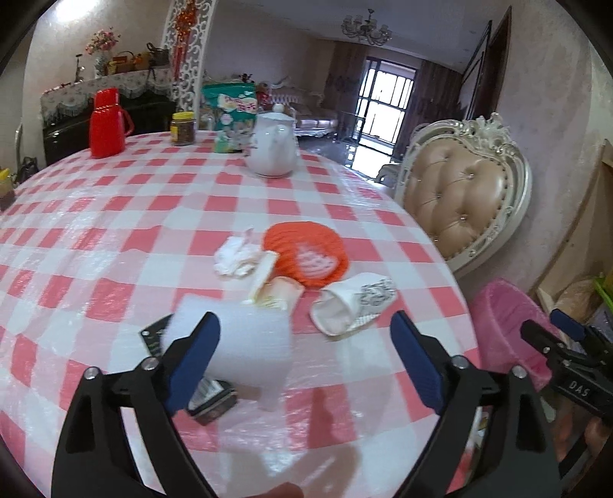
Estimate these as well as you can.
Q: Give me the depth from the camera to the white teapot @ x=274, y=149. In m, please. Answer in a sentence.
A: In this image, the depth of the white teapot @ x=274, y=149 is roughly 0.454 m.
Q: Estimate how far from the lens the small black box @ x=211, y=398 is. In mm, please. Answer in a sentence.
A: Seen from the camera, the small black box @ x=211, y=398 lies at a depth of 125 mm.
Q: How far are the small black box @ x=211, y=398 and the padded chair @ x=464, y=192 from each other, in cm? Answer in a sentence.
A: The distance from the small black box @ x=211, y=398 to the padded chair @ x=464, y=192 is 71.4 cm.
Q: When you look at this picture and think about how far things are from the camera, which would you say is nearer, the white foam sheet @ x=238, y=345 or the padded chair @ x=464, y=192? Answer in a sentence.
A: Of the white foam sheet @ x=238, y=345 and the padded chair @ x=464, y=192, nearest the camera position is the white foam sheet.
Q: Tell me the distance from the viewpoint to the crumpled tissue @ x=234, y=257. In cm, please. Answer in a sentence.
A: The crumpled tissue @ x=234, y=257 sits 25.5 cm from the camera.
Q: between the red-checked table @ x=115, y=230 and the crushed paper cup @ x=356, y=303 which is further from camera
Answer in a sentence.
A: Ranking the red-checked table @ x=115, y=230 and the crushed paper cup @ x=356, y=303 by depth, the farther comes out as the red-checked table.
